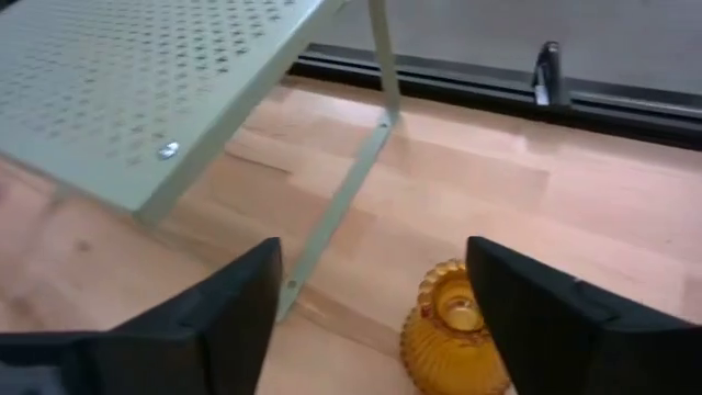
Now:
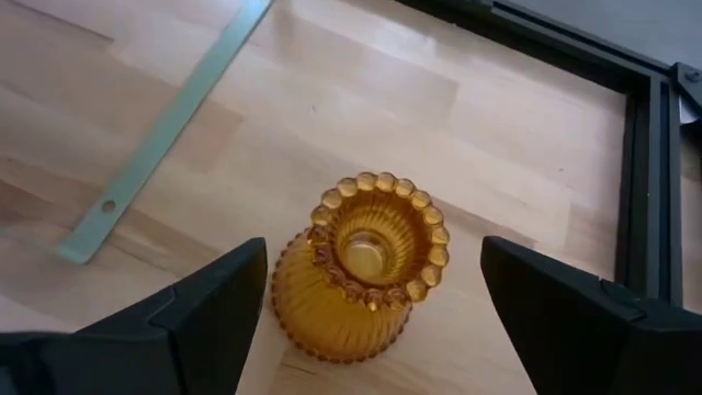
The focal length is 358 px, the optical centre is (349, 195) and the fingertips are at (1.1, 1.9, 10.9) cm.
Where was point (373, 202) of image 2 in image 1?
[461, 278]
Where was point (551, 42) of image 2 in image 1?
[638, 124]
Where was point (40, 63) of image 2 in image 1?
[251, 193]
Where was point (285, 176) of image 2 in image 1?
[407, 258]
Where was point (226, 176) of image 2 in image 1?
[366, 260]
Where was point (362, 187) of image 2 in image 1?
[451, 268]
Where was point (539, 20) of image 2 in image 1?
[622, 107]
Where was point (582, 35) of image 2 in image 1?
[669, 112]
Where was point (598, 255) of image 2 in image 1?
out of view
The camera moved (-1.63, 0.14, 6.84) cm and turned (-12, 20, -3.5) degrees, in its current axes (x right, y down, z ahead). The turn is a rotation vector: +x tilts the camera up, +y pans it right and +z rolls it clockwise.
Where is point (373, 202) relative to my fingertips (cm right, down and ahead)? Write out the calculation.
In image 1: (461, 278)
Lens distortion: small
Without the rotation = (461, 278) rotated by (12, -20, 3.5) degrees = (328, 202)
Parallax in x = 328 - 373 = -45 px
Pixels from centre = 328 - 349 = -21 px
Depth = (focal length * move right - pixels from centre * move ahead) / parallax = (358 * (-1.63) - (-21) * 6.84) / (-45) = (-583.54 - (-143.64)) / (-45) = -439.9 / (-45) = 9.8 cm
Right of the camera = (x - centre x) * depth / focal length = (373 - 349) * 9.8 / 358 = 0.7 cm
Down from the camera = (y - centre y) * depth / focal length = (202 - 195) * 9.8 / 358 = 0.2 cm
Offset = (right, down, depth) - fingertips = (0.7, 0.2, 9.8) - (1.1, 1.9, 10.9) = (-0.4, -1.7, -1.1) cm
Between the fingers? no
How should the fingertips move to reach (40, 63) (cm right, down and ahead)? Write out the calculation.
In image 1: (251, 193)
Lens distortion: too large to triangulate
Depth by eye ~ 20.3 cm
Right of the camera ~ -17.8 cm
Down from the camera ~ -7.6 cm
Offset = (right, down, depth) - fingertips = (-17.8, -7.6, 20.3) - (1.1, 1.9, 10.9) = (-18.9, -9.5, 9.4) cm
Between the fingers? no
